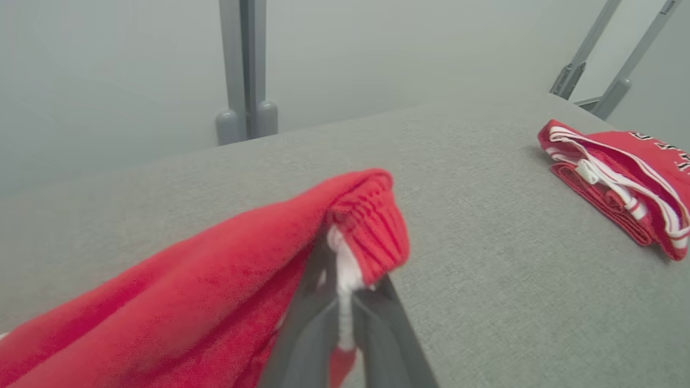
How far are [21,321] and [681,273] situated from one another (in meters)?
0.493

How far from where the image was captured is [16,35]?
39.8cm

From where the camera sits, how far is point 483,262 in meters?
0.277

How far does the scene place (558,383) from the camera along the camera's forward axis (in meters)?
0.221

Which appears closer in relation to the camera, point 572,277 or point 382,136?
point 572,277

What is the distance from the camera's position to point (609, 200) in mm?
339

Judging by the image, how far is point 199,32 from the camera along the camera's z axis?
19.79 inches

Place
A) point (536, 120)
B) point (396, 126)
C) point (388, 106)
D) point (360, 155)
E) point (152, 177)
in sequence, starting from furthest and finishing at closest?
point (388, 106) → point (536, 120) → point (396, 126) → point (360, 155) → point (152, 177)

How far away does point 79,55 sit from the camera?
44.4cm

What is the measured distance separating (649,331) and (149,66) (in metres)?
0.613

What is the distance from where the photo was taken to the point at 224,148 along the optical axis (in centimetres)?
34.8

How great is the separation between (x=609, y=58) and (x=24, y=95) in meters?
1.297

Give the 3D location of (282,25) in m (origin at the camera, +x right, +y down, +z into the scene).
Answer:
(-0.098, -0.263, 0.567)

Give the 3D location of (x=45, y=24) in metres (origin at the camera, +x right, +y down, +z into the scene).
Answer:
(-0.343, -0.194, 0.406)

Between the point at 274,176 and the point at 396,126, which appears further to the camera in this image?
the point at 396,126

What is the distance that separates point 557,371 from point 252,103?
1.886ft

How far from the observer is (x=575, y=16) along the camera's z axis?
2.964ft

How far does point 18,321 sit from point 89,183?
0.407 feet

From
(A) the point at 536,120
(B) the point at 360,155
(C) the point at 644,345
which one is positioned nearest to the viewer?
(C) the point at 644,345

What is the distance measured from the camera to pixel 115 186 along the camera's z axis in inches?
11.62

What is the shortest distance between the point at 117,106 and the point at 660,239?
65.0 cm

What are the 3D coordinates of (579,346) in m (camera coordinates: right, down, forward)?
(0.157, 0.102, 0.240)

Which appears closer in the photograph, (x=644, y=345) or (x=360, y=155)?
(x=644, y=345)
